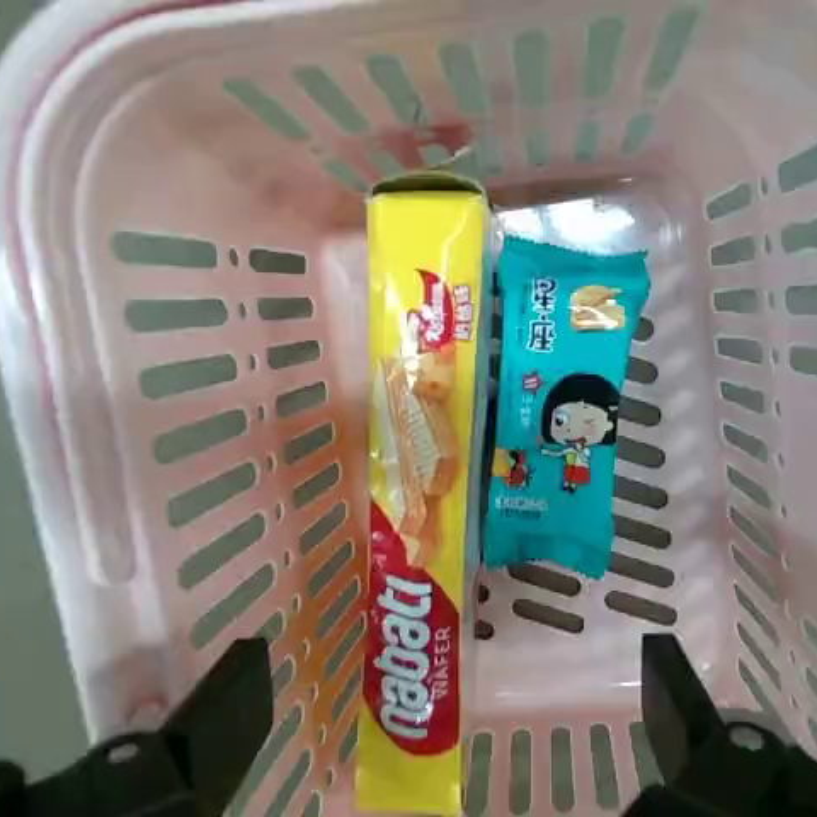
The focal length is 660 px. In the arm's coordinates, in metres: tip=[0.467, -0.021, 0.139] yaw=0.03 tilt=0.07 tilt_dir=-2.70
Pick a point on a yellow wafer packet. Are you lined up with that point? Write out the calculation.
Yellow wafer packet: pixel (414, 562)
Going straight down, the gripper lands at: (485, 546)
Error right in the image ≈ -0.018 m
Error up in the image ≈ 0.006 m (measured parallel to the ground, though from here the point appears below the landing spot)
Image right, in the arm's axes = (cos(yaw), sin(yaw)) = (cos(0.03), sin(0.03)) = (1.000, 0.030)
Image up, in the arm's axes = (-sin(yaw), cos(yaw)) = (-0.030, 1.000)
Move = error right * image right + error up * image up = -0.018 * (1.000, 0.030) + 0.006 * (-0.030, 1.000) = (-0.018, 0.005) m
Goal = tip + move = (0.467, -0.021) + (-0.018, 0.005) = (0.449, -0.016) m
Length of the move = sqrt((-0.018)^2 + 0.005^2) = 0.019 m
Lined up (within 0.02 m)? 0.019 < 0.02, so yes
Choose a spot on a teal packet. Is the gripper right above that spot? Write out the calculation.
Teal packet: pixel (555, 436)
Going straight down, the gripper lands at: (485, 546)
Error right in the image ≈ 0.024 m
Error up in the image ≈ 0.032 m
Image right, in the arm's axes = (cos(yaw), sin(yaw)) = (cos(0.03), sin(0.03)) = (1.000, 0.030)
Image up, in the arm's axes = (-sin(yaw), cos(yaw)) = (-0.030, 1.000)
Move = error right * image right + error up * image up = 0.024 * (1.000, 0.030) + 0.032 * (-0.030, 1.000) = (0.023, 0.033) m
Goal = tip + move = (0.467, -0.021) + (0.023, 0.033) = (0.490, 0.012) m
Length of the move = sqrt(0.023^2 + 0.033^2) = 0.040 m
Lined up (within 0.02 m)? 0.040 >= 0.02, so no
